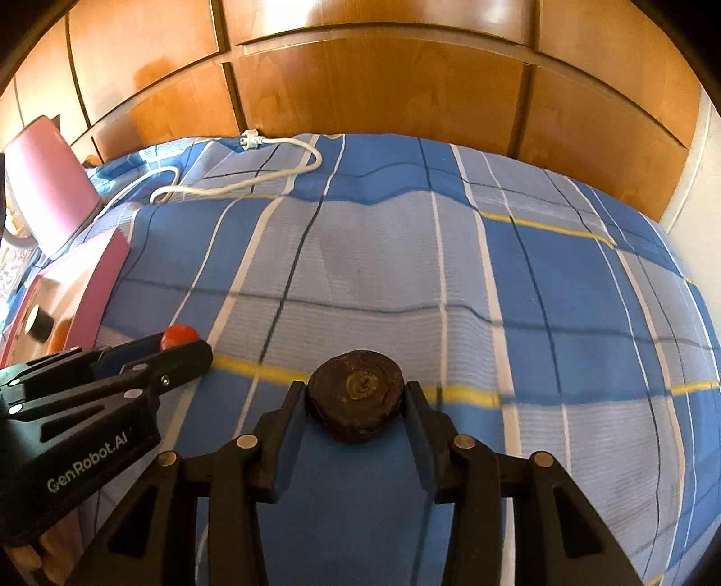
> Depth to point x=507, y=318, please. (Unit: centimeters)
14.6 centimeters.
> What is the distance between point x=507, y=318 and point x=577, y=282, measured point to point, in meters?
About 0.082 meters apart.
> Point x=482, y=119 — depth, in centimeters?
The camera is 26.2 centimeters from point x=482, y=119.
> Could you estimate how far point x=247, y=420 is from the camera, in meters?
That's 0.120 meters.
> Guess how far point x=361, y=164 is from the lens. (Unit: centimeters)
It's 24.8 centimeters away.
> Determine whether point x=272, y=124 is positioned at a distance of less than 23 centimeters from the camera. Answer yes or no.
no
